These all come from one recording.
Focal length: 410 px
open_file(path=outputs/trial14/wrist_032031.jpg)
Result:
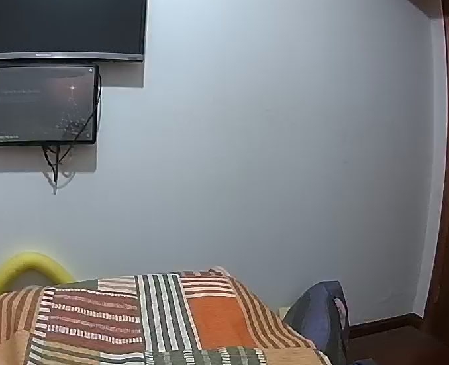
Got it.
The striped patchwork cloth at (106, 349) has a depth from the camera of 64 cm.
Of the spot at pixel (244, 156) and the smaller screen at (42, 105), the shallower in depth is the smaller screen at (42, 105).
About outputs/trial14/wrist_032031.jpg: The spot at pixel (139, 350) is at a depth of 66 cm.
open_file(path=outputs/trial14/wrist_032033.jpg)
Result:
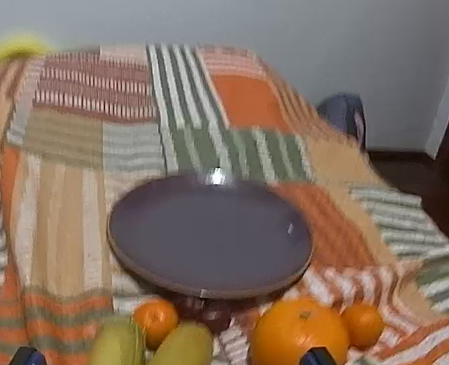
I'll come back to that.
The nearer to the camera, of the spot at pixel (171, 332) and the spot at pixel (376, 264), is the spot at pixel (171, 332).
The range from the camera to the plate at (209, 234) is 38 cm.
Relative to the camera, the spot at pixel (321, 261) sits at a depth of 37 cm.
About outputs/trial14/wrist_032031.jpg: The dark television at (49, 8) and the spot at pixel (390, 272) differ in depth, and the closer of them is the dark television at (49, 8).
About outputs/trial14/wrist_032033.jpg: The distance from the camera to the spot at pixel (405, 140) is 214 cm.
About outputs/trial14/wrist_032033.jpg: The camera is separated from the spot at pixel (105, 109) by 55 cm.
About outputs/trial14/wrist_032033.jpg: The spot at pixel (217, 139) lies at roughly 57 cm from the camera.
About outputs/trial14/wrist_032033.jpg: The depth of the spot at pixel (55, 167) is 43 cm.
